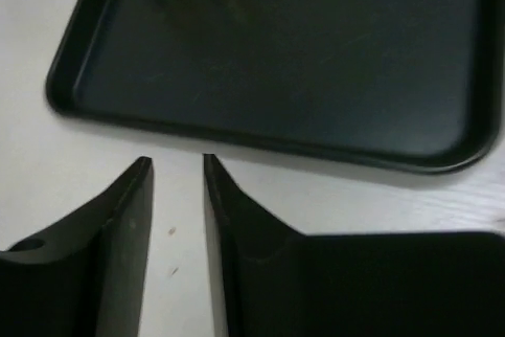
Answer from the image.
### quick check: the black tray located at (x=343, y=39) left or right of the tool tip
Easy: right.

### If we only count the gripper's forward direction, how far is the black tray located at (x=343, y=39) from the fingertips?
It's 147 mm.

